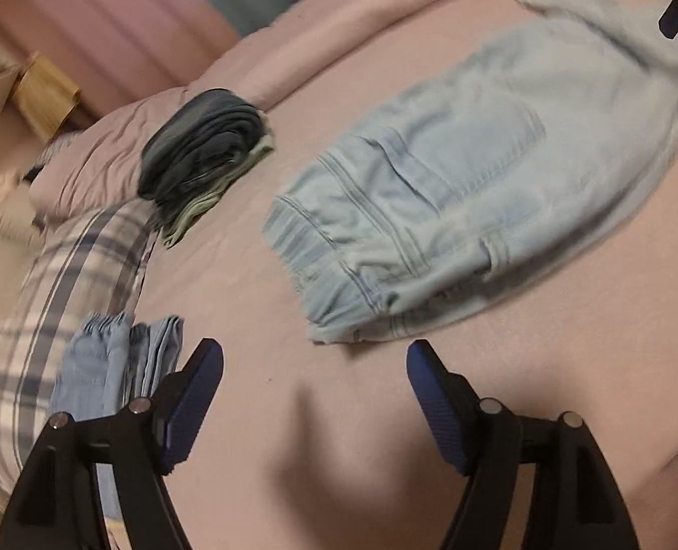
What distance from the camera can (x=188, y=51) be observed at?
943 millimetres

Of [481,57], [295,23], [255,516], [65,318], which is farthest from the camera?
[295,23]

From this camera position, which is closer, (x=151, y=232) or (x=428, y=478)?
(x=428, y=478)

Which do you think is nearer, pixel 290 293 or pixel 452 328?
pixel 452 328

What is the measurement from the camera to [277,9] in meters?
0.91

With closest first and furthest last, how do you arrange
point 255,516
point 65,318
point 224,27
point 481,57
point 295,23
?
point 255,516, point 481,57, point 65,318, point 295,23, point 224,27

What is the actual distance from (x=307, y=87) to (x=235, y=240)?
0.37m

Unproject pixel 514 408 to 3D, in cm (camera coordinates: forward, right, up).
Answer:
(10.7, 7.6, -5.7)

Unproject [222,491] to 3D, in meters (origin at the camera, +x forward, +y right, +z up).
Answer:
(0.154, -0.072, -0.143)

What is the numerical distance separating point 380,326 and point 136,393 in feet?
0.73

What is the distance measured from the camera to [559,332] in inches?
4.34

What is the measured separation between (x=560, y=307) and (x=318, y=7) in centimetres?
107.1

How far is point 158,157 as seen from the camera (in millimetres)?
366

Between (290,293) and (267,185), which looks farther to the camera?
(267,185)

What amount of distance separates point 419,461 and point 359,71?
1.652 feet

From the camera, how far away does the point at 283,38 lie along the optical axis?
698mm

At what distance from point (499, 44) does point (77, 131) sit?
1589mm

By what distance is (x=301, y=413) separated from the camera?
0.16 metres

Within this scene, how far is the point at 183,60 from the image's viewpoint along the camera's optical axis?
0.96m

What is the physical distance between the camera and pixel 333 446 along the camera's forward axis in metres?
0.14

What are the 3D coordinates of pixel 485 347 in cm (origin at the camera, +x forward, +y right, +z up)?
(12.8, 6.8, -3.4)

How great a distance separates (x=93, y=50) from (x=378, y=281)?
1.58 metres

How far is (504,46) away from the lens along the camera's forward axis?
0.20 metres
